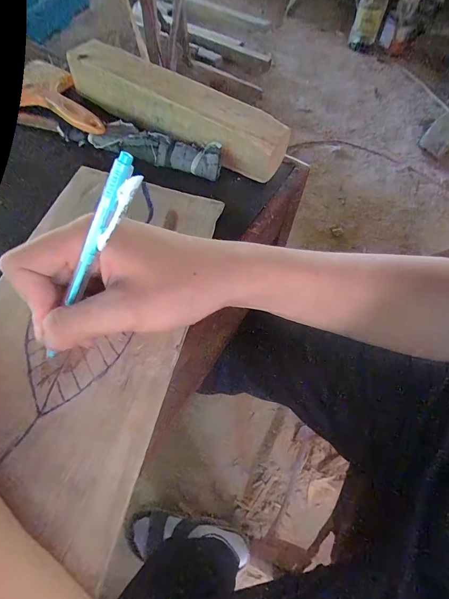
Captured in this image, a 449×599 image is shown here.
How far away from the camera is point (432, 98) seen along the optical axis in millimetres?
1616

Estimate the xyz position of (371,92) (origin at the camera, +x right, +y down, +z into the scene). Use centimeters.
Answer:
(70.0, -98.5, 157.1)

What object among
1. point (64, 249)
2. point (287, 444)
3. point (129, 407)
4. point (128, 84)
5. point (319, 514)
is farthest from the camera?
point (287, 444)

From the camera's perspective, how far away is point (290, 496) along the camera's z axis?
32.26 inches

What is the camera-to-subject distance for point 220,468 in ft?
2.76

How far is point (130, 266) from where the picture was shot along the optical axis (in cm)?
18.2

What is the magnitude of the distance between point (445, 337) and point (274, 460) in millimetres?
717

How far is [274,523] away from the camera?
792 millimetres

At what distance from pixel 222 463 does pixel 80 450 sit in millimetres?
739

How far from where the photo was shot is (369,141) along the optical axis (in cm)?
149.9

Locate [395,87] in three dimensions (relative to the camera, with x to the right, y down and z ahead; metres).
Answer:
(0.802, -0.994, 1.549)

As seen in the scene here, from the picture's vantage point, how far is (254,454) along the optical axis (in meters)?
0.87

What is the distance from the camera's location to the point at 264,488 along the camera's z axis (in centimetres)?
82.7

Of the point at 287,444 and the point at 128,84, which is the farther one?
the point at 287,444

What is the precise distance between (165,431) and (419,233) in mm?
1209

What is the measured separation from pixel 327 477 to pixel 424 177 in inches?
51.58

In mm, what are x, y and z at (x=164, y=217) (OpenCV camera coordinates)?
(-53, -72, 289)

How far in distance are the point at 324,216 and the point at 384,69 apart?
914mm

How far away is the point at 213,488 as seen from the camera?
0.82 m

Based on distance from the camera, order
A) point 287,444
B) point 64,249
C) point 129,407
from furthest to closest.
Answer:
point 287,444
point 129,407
point 64,249

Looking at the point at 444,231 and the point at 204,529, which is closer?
the point at 204,529

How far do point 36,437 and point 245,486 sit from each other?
0.76 metres

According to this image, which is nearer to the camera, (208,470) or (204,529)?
(204,529)
